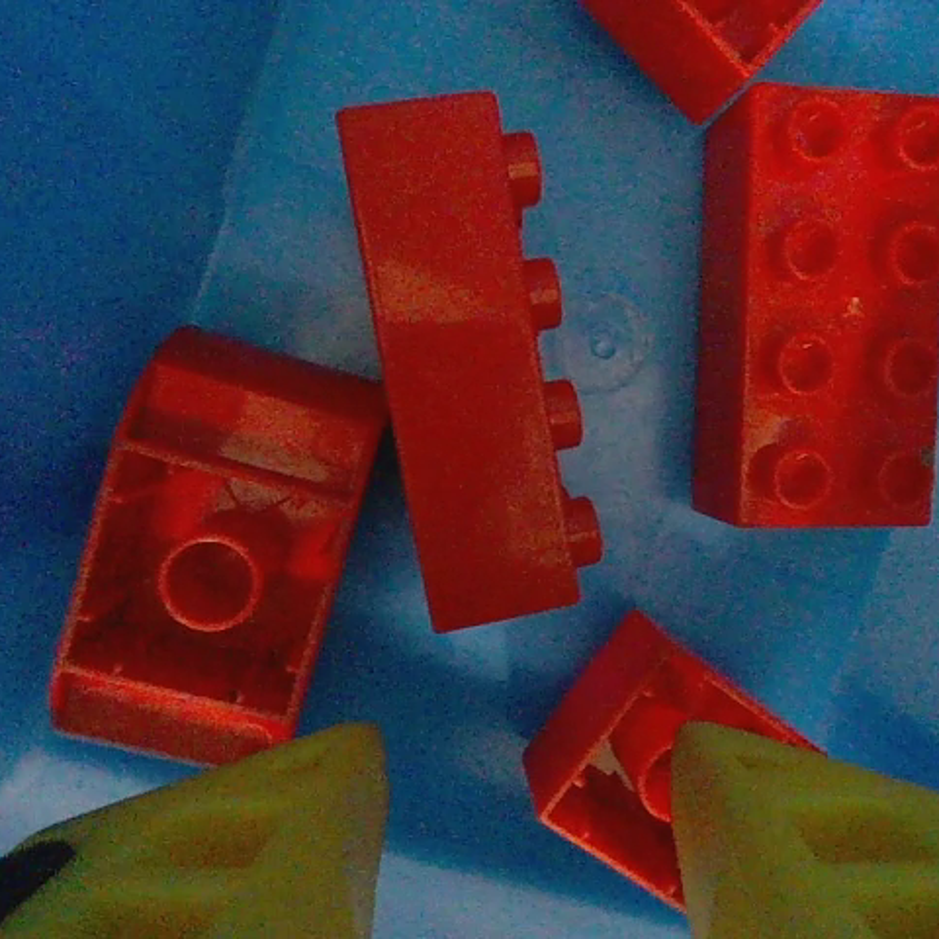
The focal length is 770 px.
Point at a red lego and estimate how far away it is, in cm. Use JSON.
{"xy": [243, 450], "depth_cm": 10.3}
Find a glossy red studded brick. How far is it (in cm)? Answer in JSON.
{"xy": [443, 184], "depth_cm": 9.1}
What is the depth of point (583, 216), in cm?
12.5
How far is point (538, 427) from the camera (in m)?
0.10
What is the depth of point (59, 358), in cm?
8.5
